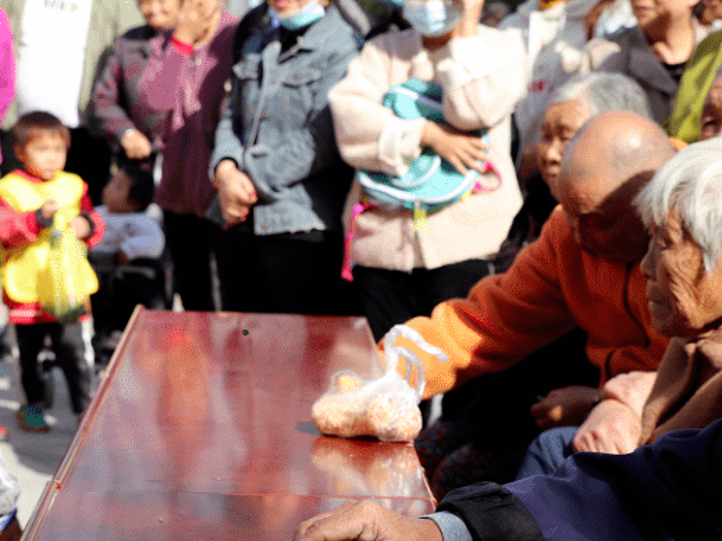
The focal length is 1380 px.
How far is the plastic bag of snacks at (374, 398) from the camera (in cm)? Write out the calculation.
Endpoints: (311, 411), (420, 411)
Physical size ≈ 20.9 cm
Apparent size = 420 - 311 = 109 px
Depth = focal length · physical size / apparent size = 1380 · 20.9 / 109 = 264.6 cm
